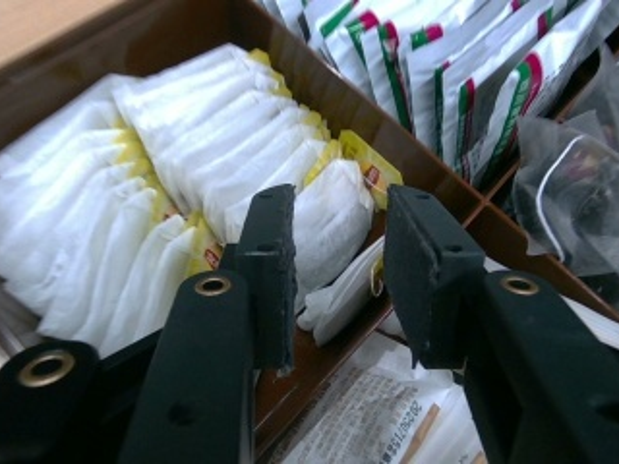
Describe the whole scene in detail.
A dark gripper with two fingers reaches over a brown box divided into compartments. Rows of white tea bags with yellow tags fill one compartment, and white packets with green and pink markings stand in another. Clear plastic wrapping is at the right, and a printed packet lies at the bottom.

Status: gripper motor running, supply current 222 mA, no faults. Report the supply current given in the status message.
The supply current is 222 mA.

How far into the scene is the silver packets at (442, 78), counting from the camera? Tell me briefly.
Around 13.6 cm.

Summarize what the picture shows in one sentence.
A black gripper is positioned over a brown divided box holding tea bags and small packets.

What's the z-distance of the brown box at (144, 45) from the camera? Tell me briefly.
The depth is 15.0 cm.

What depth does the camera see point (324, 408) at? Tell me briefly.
It's 12.3 cm away.

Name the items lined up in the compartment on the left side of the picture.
White tea bags with yellow tags

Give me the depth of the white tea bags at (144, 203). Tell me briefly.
14.0 cm, roughly.

